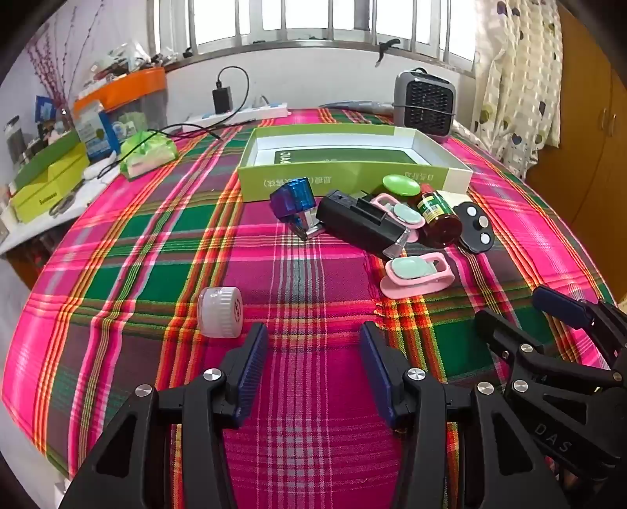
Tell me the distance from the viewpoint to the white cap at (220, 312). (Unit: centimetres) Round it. 11 cm.
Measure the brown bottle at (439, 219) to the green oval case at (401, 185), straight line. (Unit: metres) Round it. 0.05 m.
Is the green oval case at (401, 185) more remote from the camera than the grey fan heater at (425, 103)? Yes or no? No.
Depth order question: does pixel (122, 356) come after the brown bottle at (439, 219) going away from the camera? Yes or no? No.
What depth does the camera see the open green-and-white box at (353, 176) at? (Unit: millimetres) 202 mm.
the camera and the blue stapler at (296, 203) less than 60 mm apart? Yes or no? No.
